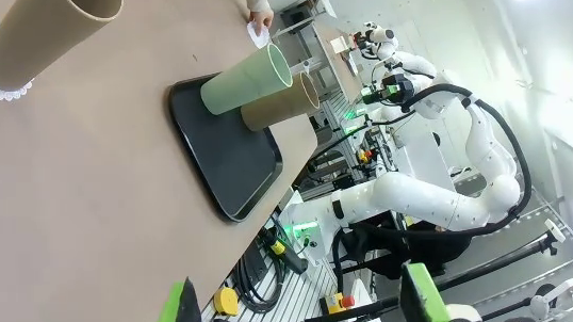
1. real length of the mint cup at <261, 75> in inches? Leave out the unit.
6.7
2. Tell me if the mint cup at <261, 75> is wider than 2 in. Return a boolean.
true
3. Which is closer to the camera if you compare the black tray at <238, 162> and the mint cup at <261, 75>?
mint cup
